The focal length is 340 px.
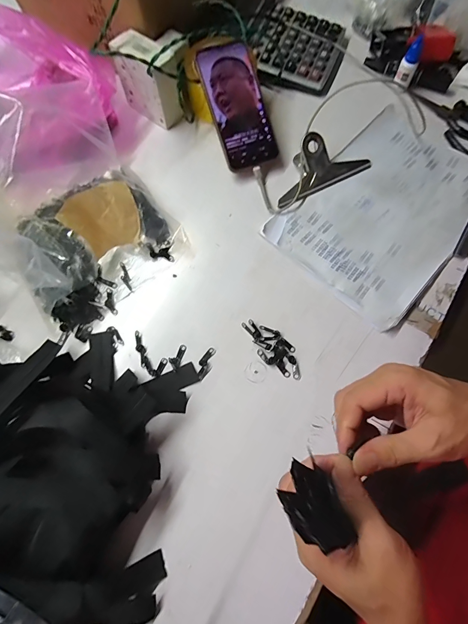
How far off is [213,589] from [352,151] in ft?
1.850

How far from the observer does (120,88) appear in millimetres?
566

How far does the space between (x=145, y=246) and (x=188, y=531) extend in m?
0.342

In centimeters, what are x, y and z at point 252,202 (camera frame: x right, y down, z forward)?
(2.7, -15.2, 48.2)

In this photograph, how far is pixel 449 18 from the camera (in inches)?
21.93

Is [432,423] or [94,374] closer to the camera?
[432,423]

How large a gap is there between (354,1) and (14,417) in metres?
0.819

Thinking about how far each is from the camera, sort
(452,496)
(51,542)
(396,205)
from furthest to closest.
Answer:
(396,205)
(452,496)
(51,542)

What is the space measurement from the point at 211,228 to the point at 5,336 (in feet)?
0.956

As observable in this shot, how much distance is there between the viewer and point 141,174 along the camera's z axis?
0.518 meters

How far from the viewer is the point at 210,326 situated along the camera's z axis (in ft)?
1.367

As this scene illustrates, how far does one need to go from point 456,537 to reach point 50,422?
42.5 cm

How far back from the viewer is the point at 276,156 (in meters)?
0.493

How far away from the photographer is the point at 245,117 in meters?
0.480

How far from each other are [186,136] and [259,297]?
0.954 ft

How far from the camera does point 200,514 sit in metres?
0.339

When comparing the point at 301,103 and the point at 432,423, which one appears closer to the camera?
the point at 432,423

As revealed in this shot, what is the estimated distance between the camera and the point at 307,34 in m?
0.576

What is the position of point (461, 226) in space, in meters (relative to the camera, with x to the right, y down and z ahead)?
(0.310, -0.115, 0.453)

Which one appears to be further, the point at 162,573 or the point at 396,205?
the point at 396,205

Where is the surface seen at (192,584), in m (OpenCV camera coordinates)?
(-0.040, 0.267, 0.316)

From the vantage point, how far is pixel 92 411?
31.9cm

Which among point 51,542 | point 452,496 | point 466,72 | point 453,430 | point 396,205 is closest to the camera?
point 453,430
